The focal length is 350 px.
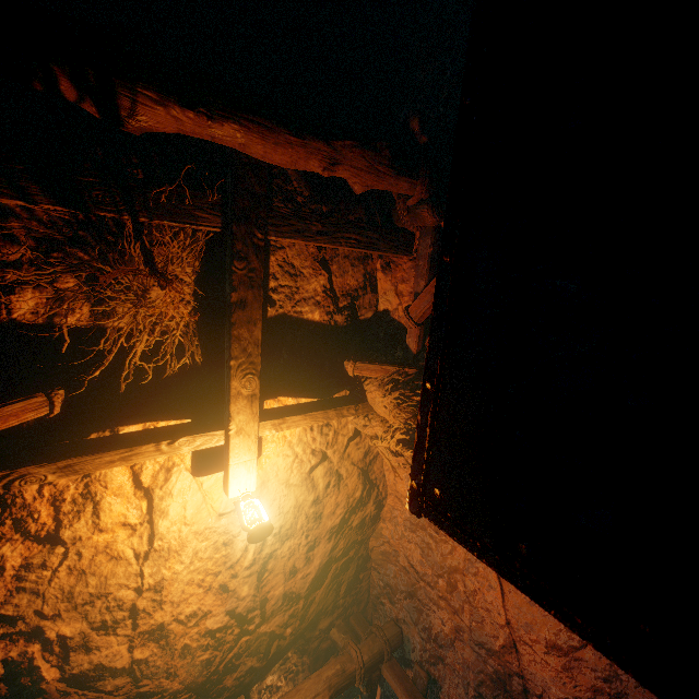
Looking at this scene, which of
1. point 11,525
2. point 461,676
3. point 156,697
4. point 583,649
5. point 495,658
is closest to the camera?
point 11,525

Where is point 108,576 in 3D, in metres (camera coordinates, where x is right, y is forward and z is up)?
(-2.25, 3.26, -2.11)

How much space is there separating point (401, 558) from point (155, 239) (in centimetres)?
535

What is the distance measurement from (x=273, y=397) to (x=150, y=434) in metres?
1.14

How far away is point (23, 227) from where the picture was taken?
2.37 metres

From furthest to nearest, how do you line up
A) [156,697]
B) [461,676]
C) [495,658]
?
[461,676]
[495,658]
[156,697]

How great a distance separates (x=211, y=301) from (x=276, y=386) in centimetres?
104

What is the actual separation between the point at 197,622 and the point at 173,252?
3.90 meters

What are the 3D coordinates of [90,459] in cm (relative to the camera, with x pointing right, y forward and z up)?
(-194, 262, -82)

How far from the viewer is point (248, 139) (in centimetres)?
240

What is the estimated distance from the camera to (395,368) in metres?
4.06

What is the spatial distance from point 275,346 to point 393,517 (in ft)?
11.0

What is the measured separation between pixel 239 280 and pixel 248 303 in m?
0.21

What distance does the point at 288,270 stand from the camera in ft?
12.1

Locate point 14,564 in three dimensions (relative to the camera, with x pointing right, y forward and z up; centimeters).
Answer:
(-274, 286, -176)

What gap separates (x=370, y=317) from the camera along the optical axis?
14.8ft

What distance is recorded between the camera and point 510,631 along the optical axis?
3.89 m

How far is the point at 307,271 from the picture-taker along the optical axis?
3768mm

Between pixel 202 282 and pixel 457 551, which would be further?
pixel 457 551

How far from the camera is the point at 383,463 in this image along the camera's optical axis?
5.25 metres

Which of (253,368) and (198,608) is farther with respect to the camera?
(198,608)

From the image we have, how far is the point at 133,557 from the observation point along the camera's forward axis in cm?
335

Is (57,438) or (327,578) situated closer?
(57,438)
